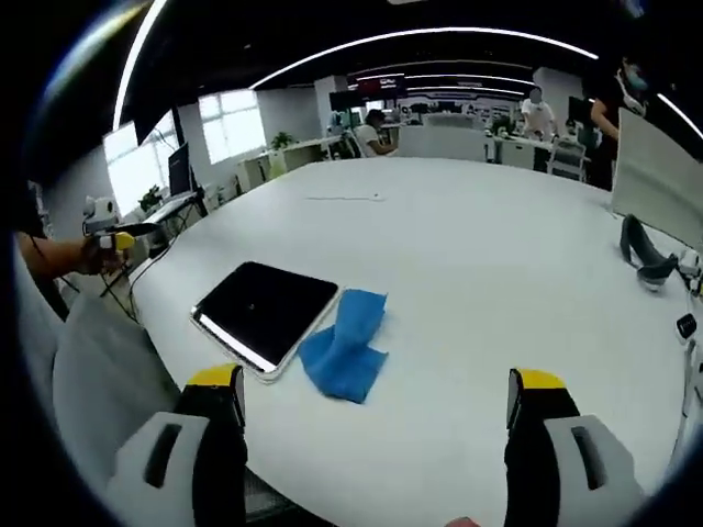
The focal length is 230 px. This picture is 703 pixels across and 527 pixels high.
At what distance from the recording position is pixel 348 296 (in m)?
0.260

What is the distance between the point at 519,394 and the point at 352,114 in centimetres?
418.6

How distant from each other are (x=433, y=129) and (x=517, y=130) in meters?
2.527

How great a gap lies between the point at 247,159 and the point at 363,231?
4.575 meters

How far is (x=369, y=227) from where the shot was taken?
0.458m

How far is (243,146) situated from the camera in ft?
13.575

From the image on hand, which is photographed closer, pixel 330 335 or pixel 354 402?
pixel 354 402

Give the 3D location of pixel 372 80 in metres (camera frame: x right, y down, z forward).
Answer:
(0.122, -2.436, 2.283)

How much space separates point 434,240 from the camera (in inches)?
15.31

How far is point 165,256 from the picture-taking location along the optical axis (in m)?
0.551

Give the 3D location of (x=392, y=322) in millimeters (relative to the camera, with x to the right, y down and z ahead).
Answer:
(33, 62, 258)

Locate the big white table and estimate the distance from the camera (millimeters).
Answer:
(472, 253), 346 millimeters

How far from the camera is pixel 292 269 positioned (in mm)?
372

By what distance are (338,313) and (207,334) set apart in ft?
0.667

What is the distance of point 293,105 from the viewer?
469.5 centimetres

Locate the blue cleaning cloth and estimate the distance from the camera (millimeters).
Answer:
(346,345), 217 millimeters

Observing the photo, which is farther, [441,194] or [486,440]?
[441,194]

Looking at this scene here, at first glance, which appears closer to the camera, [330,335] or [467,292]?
[330,335]

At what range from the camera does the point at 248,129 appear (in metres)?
4.095
